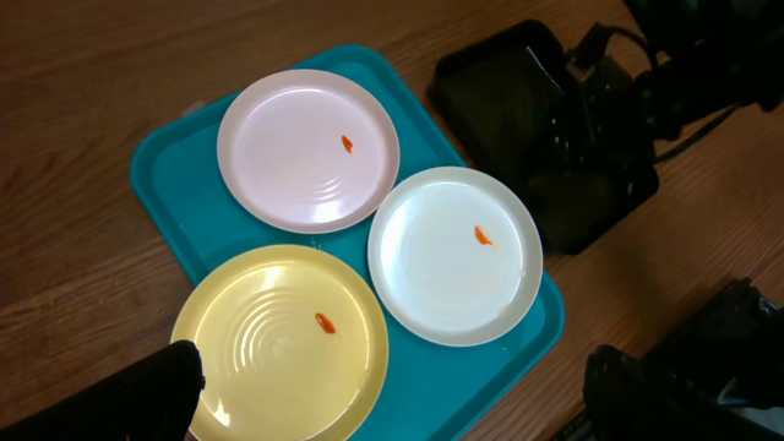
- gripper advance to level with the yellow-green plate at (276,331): 21 cm
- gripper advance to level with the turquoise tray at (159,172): 30 cm
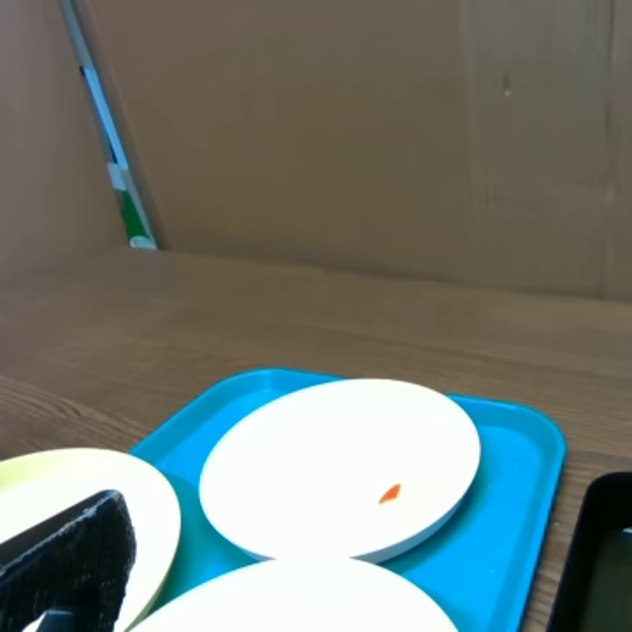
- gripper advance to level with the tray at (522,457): 25 cm
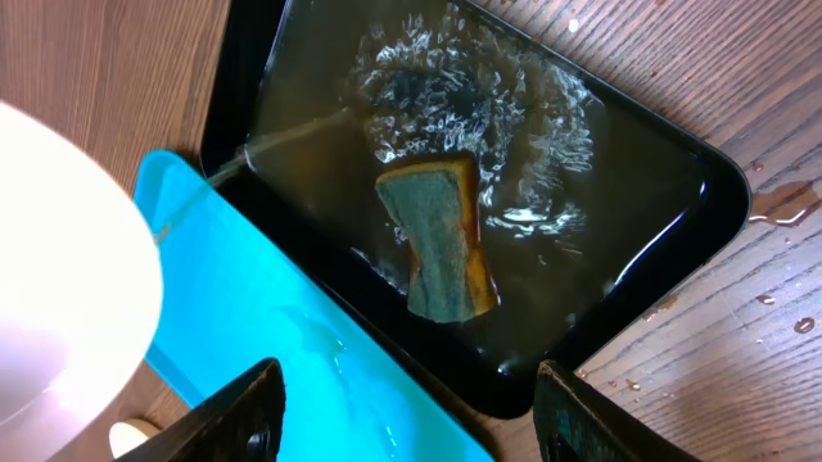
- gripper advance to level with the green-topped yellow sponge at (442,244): 14 cm
